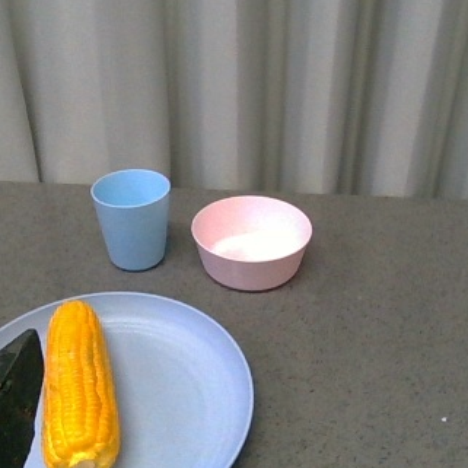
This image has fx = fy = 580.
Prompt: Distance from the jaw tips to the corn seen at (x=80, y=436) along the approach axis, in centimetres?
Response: 16.6

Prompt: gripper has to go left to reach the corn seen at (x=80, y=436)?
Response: Yes

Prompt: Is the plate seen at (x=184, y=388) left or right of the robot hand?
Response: left

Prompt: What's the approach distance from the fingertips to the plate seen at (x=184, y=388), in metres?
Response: 0.245

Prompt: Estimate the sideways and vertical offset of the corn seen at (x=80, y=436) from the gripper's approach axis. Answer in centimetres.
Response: 9.7 to the left, 23.1 down

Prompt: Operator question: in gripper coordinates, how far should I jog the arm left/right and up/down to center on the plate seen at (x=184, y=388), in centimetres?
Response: 3.8 to the left, 27.2 down

